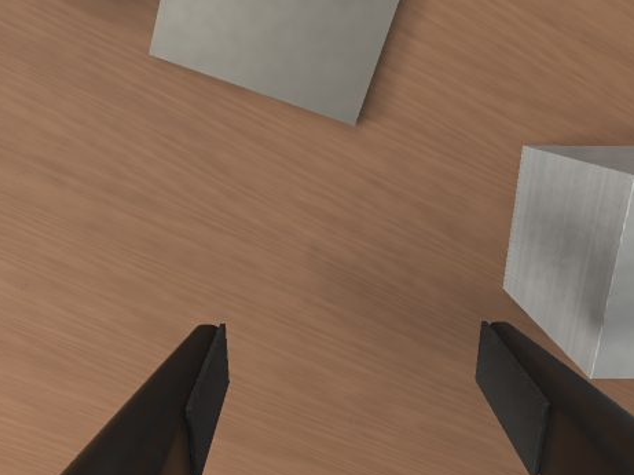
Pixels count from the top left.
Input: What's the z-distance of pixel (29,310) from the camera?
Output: 19.2 cm
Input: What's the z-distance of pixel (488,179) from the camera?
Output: 17.5 cm
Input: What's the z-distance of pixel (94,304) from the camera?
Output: 19.2 cm
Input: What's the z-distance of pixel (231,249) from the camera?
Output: 18.4 cm
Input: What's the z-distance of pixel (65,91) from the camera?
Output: 16.2 cm
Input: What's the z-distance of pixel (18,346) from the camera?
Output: 19.8 cm
